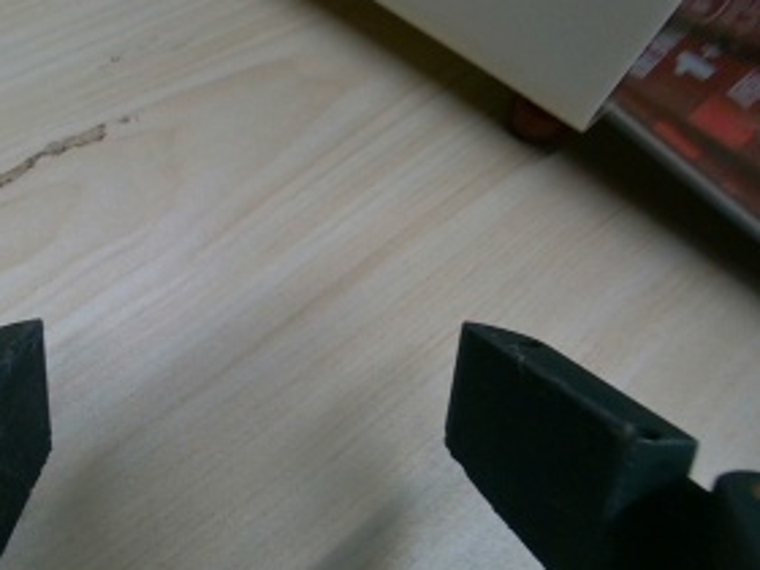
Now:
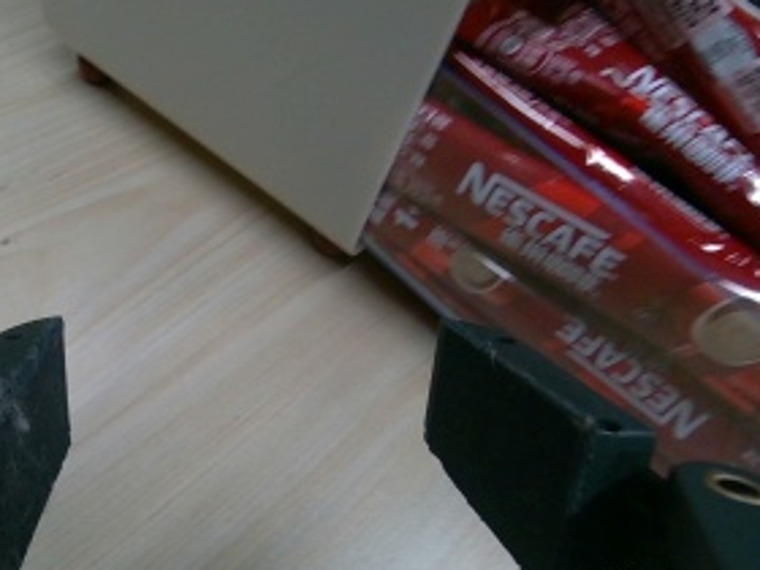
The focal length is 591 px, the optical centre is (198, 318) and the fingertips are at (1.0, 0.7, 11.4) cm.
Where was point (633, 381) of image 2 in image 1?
out of view
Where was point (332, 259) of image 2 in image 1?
[533, 144]
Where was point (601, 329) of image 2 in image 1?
out of view
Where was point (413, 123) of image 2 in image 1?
out of view
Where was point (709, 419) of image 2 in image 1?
out of view
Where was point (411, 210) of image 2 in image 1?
[706, 51]
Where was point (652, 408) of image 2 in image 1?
out of view
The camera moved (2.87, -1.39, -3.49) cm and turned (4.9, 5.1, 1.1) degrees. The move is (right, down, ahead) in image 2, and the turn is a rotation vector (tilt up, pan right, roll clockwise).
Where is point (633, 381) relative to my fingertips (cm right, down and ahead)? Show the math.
Same point in image 1: out of view, so can't triangulate
Depth ≈ 13.9 cm
Right of the camera ≈ 10.4 cm
Down from the camera ≈ 1.5 cm
Offset = (right, down, depth) - fingertips = (10.4, 1.5, 13.9) - (1.0, 0.7, 11.4) = (9.4, 0.8, 2.5) cm
Between the fingers? no
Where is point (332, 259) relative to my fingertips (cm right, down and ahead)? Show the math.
Same point in image 1: (533, 144)
Lens distortion: small
With the camera's turn undone = (533, 144) rotated by (-4.9, -5.1, -1.1) degrees = (458, 199)
Parallax in x = 458 - 332 = 126 px
Pixels from centre = 458 - 198 = 260 px
Depth = (focal length * move right - pixels from centre * move ahead) / parallax = (591 * 2.87 - 260 * (-3.49)) / 126 = (1696.17 - (-907.4)) / 126 = 2603.57 / 126 = 20.7 cm
Right of the camera = (x - centre x) * depth / focal length = (332 - 198) * 20.7 / 591 = 4.7 cm
Down from the camera = (y - centre y) * depth / focal length = (259 - 318) * 20.7 / 591 = -2.1 cm
Offset = (right, down, depth) - fingertips = (4.7, -2.1, 20.7) - (1.0, 0.7, 11.4) = (3.7, -2.8, 9.3) cm
Between the fingers? no
